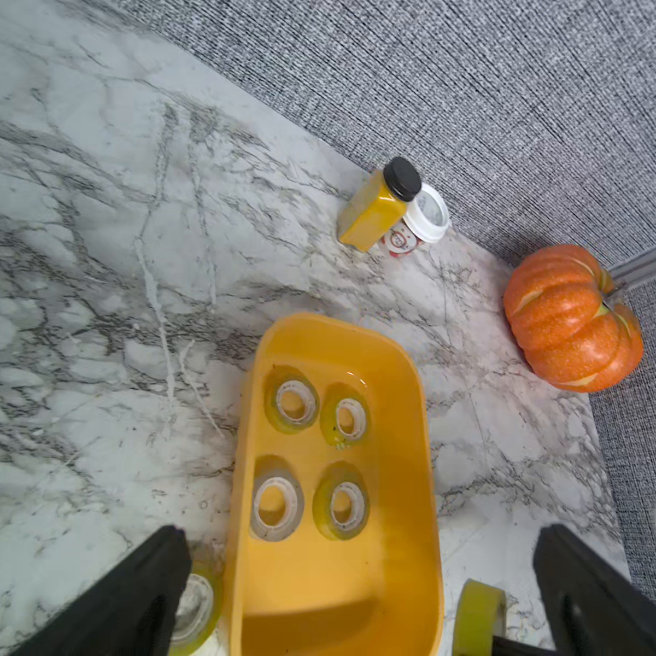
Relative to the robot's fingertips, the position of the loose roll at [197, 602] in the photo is lower.
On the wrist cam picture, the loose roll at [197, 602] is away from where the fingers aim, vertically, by 164mm down.
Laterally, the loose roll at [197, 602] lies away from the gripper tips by 102mm to the left.
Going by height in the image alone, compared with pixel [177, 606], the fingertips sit higher.
